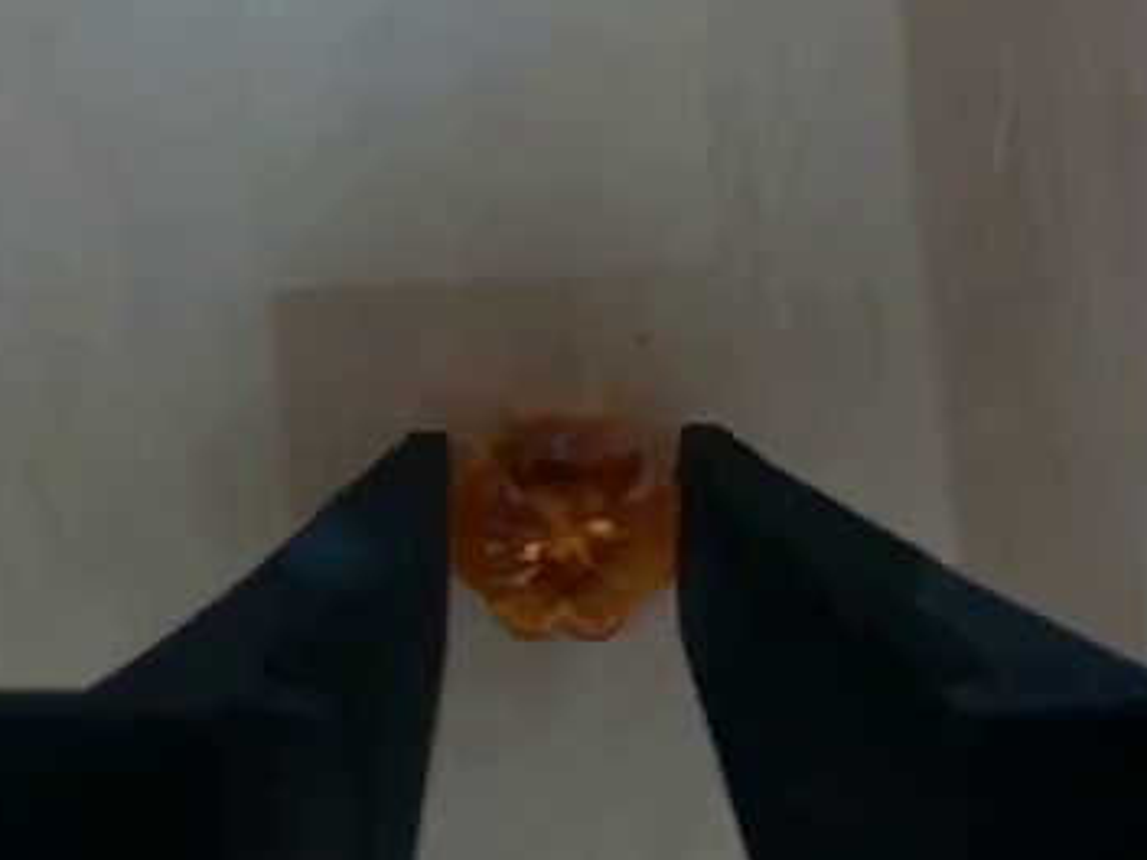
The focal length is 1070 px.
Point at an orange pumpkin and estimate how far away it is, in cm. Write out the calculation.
Position in the image: (565, 487)
Endpoints: (565, 415), (565, 633)
Apparent size = 633 - 415 = 218 px
Real size ≈ 2.2 cm
Distance = focal length * real size / apparent size = 1070 * 2.2 / 218 = 10.8 cm
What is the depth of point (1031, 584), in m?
0.114
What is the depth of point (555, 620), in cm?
10.6
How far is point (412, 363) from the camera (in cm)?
11.1
